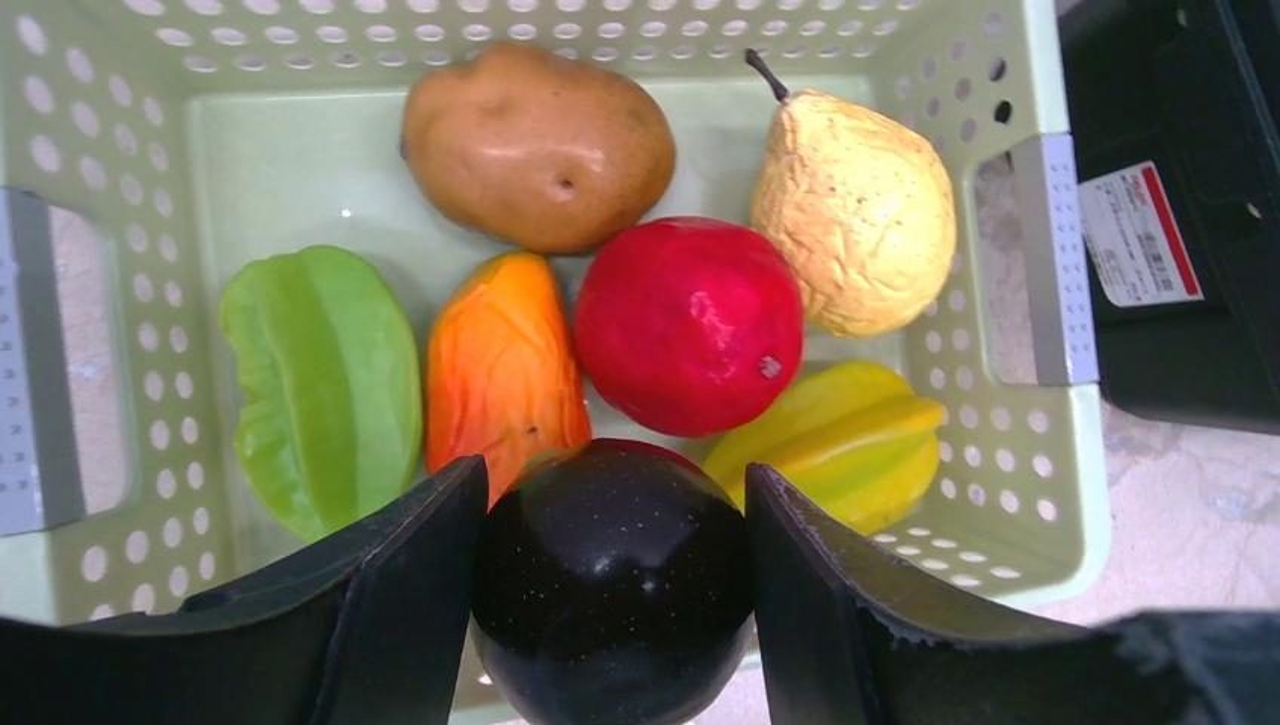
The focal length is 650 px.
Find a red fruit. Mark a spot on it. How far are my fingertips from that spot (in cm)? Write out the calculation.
Where the fingertips would meet: at (616, 473), depth ~ 14.8 cm
Red fruit: at (690, 313), depth ~ 18.5 cm
Forward = object depth - fingertip depth = 18.5 - 14.8 = 3.7 cm
Right of the fingertips ~ 1.9 cm
Down from the fingertips ~ -3.9 cm
Distance = sqrt(forward**2 + right**2 + down**2) = sqrt(3.7**2 + 1.9**2 + (-3.9)**2) = 5.7 cm
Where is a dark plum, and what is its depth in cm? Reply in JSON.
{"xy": [610, 597], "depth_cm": 11.4}
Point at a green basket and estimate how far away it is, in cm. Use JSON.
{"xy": [201, 112], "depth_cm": 22.7}
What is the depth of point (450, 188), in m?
0.206
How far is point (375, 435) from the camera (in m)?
0.202
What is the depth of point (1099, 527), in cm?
20.2
